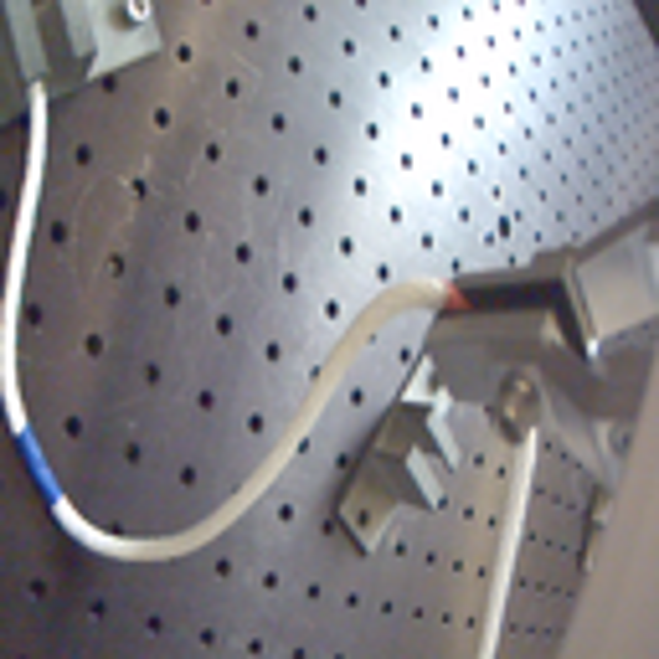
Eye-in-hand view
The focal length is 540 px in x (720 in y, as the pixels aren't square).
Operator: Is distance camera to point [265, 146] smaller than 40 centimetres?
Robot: yes
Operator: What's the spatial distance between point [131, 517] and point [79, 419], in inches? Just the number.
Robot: 1.4
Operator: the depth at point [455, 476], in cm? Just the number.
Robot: 30.8
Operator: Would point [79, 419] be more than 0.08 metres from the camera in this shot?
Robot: yes
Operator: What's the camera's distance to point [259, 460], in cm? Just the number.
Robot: 23.5
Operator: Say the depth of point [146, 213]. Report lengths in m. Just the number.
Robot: 0.206
